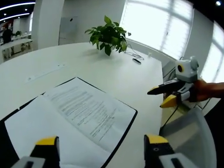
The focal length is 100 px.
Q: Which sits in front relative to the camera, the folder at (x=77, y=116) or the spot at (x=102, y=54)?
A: the folder at (x=77, y=116)
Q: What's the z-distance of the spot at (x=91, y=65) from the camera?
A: approx. 0.597 m
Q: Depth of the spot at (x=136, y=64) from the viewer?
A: approx. 0.875 m
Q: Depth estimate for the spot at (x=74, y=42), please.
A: approx. 2.842 m
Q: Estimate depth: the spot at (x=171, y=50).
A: approx. 1.934 m
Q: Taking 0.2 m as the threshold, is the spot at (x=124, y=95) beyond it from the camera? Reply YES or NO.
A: YES
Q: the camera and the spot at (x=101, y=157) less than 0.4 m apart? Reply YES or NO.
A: YES
